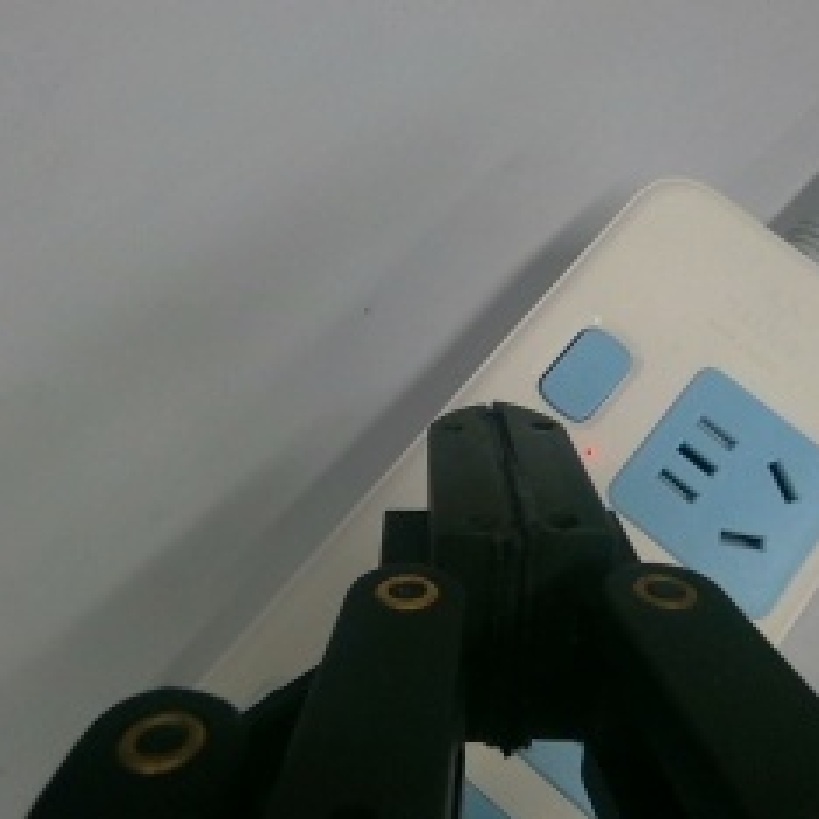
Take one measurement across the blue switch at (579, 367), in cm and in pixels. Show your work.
Real span ~ 1.2 cm
Endpoints: (562, 353), (609, 394)
Span in pixels = sqrt((609 - 562)**2 + (394 - 353)**2) = 62 px
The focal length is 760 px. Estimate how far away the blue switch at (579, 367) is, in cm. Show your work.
Distance = focal length * real span / span in pixels = 760 * 1.2 / 62 = 14.7 cm
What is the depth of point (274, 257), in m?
0.179
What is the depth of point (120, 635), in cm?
15.4
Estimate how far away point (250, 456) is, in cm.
16.6
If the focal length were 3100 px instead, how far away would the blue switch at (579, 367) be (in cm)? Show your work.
Distance = focal length * real span / span in pixels = 3100 * 1.2 / 62 = 60.0 cm
